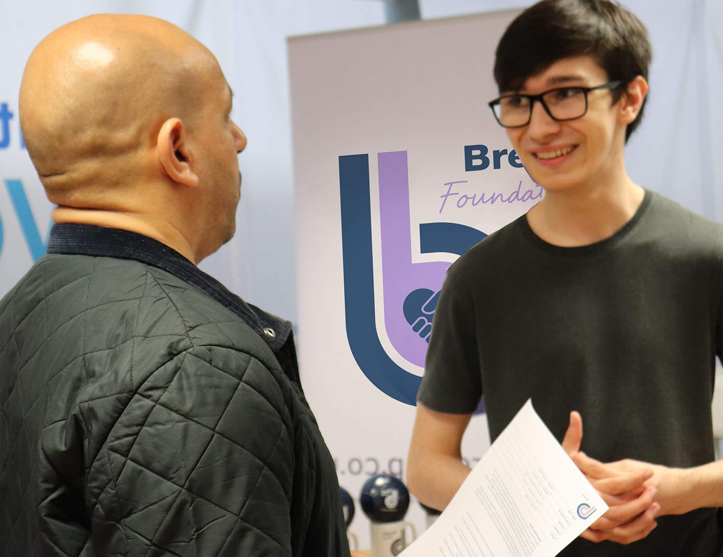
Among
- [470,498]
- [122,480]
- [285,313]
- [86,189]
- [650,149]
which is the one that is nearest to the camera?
[122,480]

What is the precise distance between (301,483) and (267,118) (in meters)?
3.77

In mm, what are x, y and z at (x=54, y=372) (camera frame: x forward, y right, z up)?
(799, -279, -85)

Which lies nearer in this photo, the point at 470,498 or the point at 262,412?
the point at 262,412

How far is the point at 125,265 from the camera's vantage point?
838 mm

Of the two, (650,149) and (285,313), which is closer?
(285,313)

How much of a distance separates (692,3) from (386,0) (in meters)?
3.54

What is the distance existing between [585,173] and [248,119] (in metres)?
3.32

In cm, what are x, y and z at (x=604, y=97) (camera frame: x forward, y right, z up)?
(131, 37, 28)

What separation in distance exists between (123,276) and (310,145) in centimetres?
89

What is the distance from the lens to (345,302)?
61.6 inches

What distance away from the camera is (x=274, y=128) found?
4432 mm

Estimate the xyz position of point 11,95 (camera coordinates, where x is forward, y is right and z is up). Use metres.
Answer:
(4.01, -1.59, 0.83)

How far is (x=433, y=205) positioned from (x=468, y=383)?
0.30 m

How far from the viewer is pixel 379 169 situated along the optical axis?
4.86 ft

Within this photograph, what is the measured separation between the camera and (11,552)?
0.86 meters

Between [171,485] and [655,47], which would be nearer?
[171,485]

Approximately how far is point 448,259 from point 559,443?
35 cm

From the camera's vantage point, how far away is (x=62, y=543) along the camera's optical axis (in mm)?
769

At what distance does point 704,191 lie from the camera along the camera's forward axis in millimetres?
5325

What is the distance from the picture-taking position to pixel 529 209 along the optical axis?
1.41m

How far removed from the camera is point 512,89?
1.35 m

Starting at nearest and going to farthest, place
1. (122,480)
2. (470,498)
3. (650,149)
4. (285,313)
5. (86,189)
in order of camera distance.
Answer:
(122,480), (86,189), (470,498), (285,313), (650,149)
